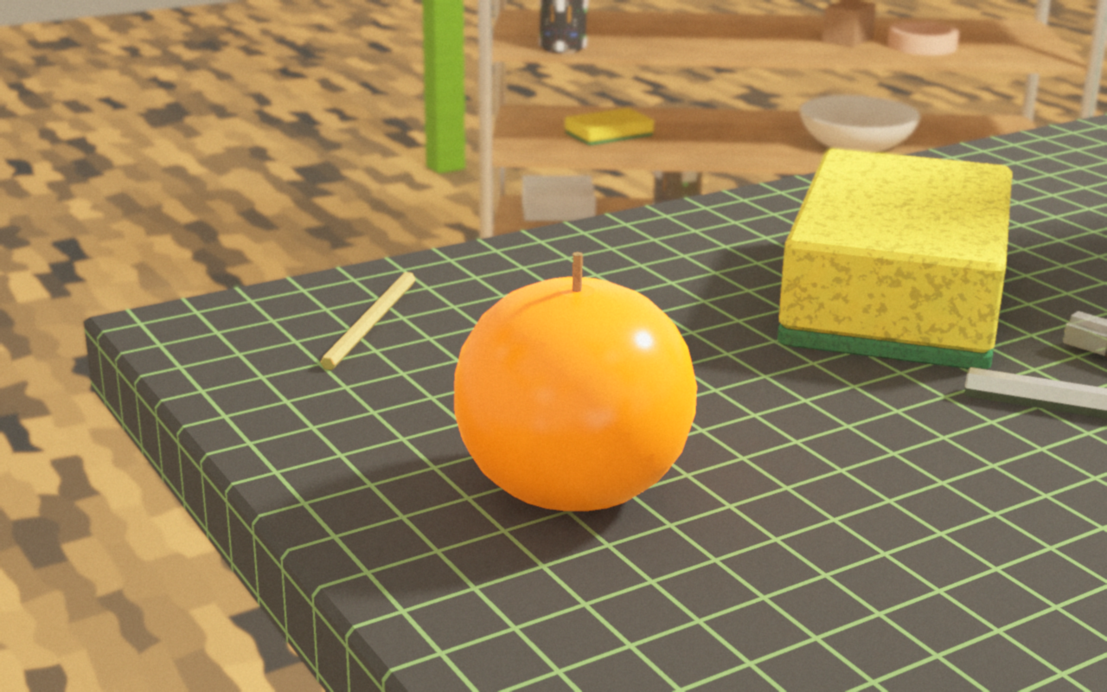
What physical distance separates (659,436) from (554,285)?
5.0 centimetres

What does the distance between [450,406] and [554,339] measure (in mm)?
94

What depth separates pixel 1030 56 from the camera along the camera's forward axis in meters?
2.119

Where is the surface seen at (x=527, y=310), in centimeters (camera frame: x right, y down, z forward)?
(-0.7, -0.9, 40.4)

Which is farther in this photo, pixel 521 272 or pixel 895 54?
pixel 895 54

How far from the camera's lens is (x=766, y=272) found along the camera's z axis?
1.917ft

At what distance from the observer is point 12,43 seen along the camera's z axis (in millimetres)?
4508

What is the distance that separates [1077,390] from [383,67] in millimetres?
3966

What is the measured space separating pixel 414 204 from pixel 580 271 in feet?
9.596

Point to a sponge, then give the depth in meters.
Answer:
(898, 259), 0.501 meters

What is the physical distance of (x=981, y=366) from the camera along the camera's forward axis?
507mm

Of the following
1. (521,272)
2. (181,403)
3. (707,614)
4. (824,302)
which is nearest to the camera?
(707,614)

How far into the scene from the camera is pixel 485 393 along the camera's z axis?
400 millimetres

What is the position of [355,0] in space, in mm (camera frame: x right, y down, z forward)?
(-643, -1119, 5086)

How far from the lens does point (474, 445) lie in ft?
1.343

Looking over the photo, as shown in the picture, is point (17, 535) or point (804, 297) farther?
point (17, 535)

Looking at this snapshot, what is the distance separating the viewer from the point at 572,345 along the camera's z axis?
39.3 cm

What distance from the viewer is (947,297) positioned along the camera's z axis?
501mm
